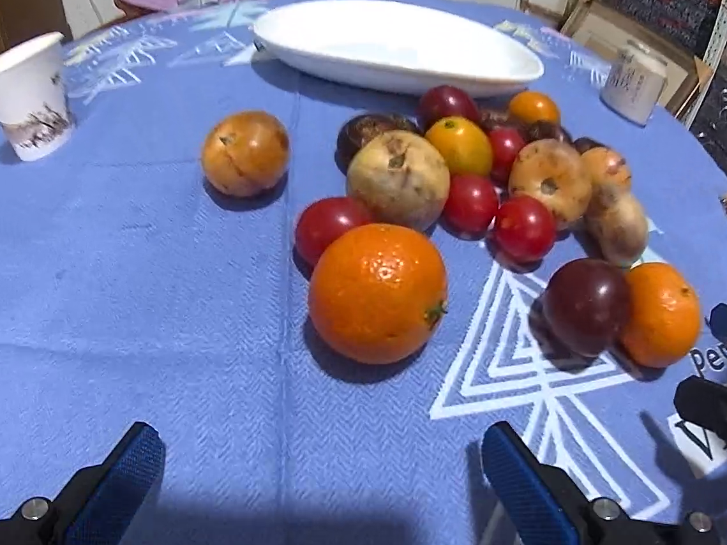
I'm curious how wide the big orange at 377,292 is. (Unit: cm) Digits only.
4.2
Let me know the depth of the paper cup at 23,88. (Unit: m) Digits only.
0.173
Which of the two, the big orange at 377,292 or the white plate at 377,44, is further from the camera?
white plate
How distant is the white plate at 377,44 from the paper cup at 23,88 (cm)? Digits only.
31.0
